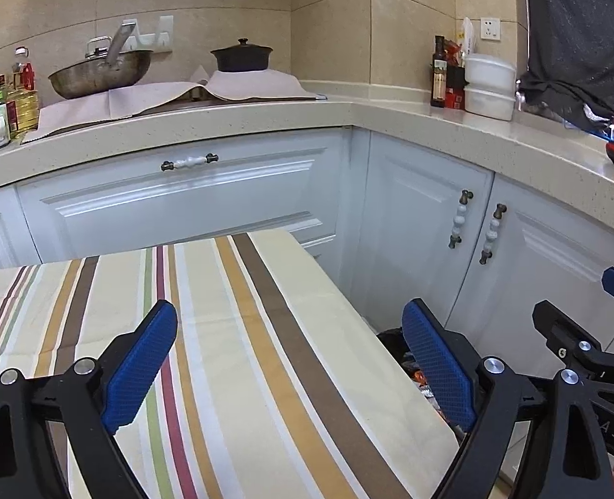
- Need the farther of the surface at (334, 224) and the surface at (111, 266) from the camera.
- the surface at (334, 224)
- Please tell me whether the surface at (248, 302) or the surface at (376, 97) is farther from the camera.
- the surface at (376, 97)
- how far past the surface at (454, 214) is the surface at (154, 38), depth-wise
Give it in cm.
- 19.5 cm
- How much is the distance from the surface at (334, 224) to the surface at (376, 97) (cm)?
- 39.3 cm
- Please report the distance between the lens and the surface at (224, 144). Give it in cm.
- 58.3 cm
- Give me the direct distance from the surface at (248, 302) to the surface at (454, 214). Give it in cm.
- 41.9 cm
